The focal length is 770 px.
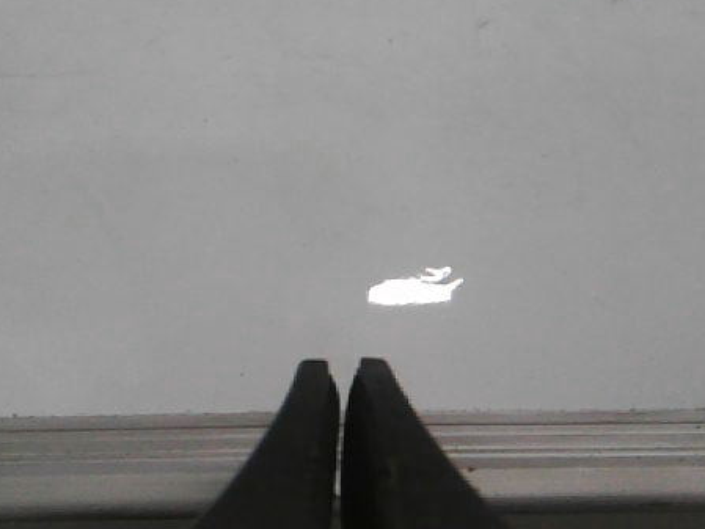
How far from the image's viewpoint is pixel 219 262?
0.588 feet

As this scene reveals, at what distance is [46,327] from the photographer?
0.175m

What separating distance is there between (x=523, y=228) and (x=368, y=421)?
0.103 meters

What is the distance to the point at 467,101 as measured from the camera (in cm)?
18.7

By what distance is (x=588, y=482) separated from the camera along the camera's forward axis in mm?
170

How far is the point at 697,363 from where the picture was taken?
181 millimetres

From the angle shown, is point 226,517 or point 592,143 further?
point 592,143

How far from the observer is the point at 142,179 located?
0.591 ft

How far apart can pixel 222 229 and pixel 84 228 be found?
0.031 metres

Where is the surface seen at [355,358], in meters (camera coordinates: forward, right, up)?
(0.178, 0.001, -0.021)

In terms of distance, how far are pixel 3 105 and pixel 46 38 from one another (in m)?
0.019

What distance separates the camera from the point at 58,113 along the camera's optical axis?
0.590 ft

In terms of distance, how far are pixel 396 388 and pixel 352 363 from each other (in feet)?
0.241

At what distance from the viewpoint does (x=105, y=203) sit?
0.587 feet

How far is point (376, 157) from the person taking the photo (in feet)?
0.607

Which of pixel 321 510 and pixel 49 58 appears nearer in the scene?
pixel 321 510

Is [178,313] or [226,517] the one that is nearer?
[226,517]

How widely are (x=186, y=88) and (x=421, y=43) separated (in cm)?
5.9

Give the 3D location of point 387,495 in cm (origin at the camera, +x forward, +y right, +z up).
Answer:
(8.0, 0.3, -2.3)

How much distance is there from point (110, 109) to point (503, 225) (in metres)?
0.097

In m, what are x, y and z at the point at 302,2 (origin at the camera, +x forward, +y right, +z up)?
(0.185, -0.012, 0.064)
